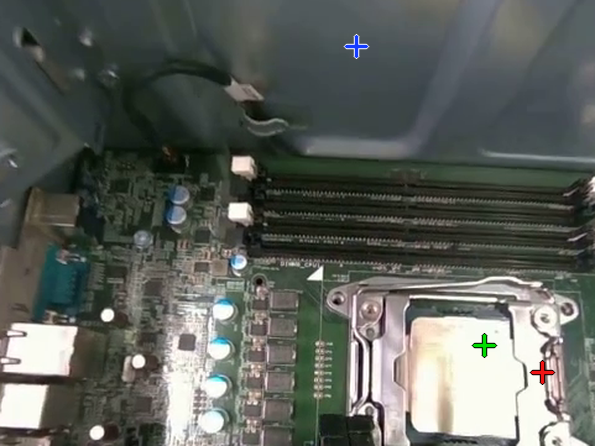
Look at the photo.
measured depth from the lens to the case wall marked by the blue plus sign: 156 millimetres
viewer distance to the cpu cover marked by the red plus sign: 181 millimetres
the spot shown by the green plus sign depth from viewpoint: 183 millimetres
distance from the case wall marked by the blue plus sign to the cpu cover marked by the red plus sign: 138 millimetres
